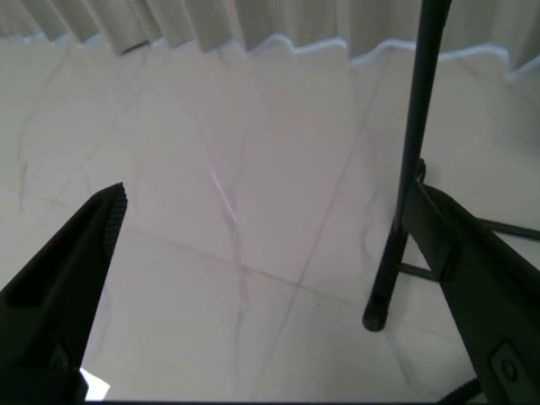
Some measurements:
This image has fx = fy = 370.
| pixel (x=254, y=237) distance from lens | 34.3 in. |
| range to pixel (x=509, y=61) | 39.7 in. |
| pixel (x=240, y=128) z-depth | 42.5 in. |
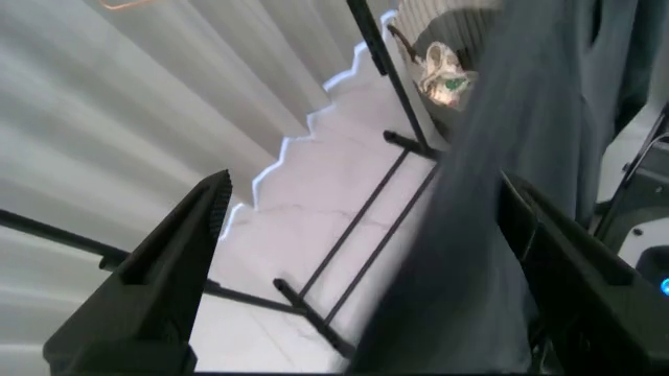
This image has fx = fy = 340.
| pixel (x=271, y=326) distance from lens | 48.7 in. |
| range to pixel (x=316, y=284) | 48.3 in. |
| pixel (x=164, y=56) z-depth | 42.4 in. |
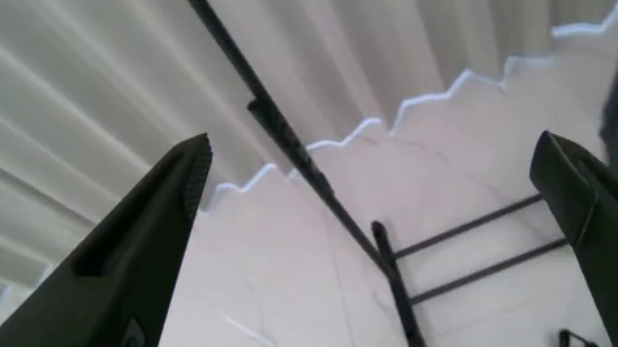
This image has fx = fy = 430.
| pixel (x=376, y=102) distance from lens | 57.6 in. |
| range to pixel (x=266, y=280) | 54.1 in. |
| pixel (x=588, y=341) z-depth | 35.0 in. |
